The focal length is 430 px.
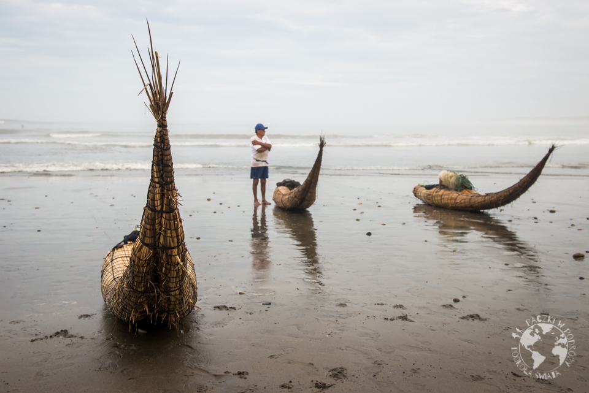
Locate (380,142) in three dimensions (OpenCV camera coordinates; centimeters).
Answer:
(712, -446, 3591)

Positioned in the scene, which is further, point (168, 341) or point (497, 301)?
point (497, 301)

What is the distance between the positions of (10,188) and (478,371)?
39.2 feet

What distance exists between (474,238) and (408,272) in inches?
87.7

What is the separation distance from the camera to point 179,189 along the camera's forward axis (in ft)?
39.2

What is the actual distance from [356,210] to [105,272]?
6083 millimetres

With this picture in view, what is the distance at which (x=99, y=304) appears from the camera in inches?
161

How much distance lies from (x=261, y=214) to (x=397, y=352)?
5.78m

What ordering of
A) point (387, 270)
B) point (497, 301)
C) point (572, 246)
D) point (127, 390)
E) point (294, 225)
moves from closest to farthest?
1. point (127, 390)
2. point (497, 301)
3. point (387, 270)
4. point (572, 246)
5. point (294, 225)

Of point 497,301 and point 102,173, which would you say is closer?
point 497,301

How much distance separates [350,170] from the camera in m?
19.0

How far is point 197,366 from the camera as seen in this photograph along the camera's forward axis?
309 centimetres

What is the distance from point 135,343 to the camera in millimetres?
3363

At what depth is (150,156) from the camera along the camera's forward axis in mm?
22438

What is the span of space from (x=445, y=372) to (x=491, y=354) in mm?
485

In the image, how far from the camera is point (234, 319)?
3840 millimetres

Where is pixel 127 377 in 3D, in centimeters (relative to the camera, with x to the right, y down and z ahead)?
(-112, 122, 293)

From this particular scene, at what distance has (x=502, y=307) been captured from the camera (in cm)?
408

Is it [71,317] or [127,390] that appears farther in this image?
[71,317]

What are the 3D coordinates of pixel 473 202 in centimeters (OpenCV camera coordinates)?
(366, 13, 891)

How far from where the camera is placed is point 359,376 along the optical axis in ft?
9.80

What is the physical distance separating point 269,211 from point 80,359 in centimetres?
622

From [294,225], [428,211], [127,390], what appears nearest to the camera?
[127,390]
